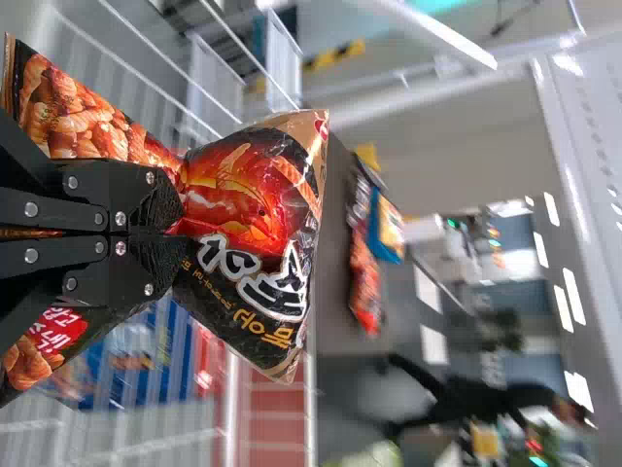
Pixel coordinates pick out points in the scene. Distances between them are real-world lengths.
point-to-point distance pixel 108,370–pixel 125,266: 28.5cm
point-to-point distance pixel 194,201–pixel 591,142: 32.5cm
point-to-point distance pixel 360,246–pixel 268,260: 116.5cm
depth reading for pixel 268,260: 17.5cm
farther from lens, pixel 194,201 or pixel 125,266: pixel 194,201
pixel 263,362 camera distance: 19.2cm
